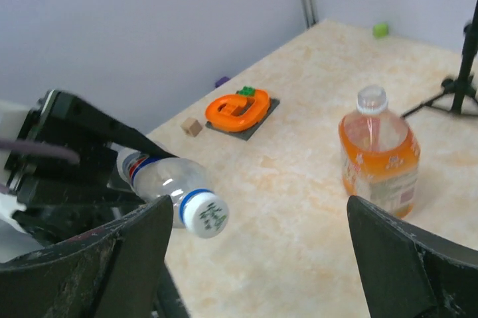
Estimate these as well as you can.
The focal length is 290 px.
1. If a robot misplaced the white cap at (206, 210) onto the bottle at (380, 152)'s location, which direction in the image fixes it, right or left?
(A) right
(B) left
(B) left
2. Which direction, left or right, would the white cap at (206, 210) need to go to end up on the other side of the bottle at (380, 152) as seen by the camera?
(A) left
(B) right
(B) right
3. Suppose someone insists the white cap at (206, 210) is not closer to the camera than the bottle at (380, 152). Are they right or wrong?
(A) wrong
(B) right
(A) wrong
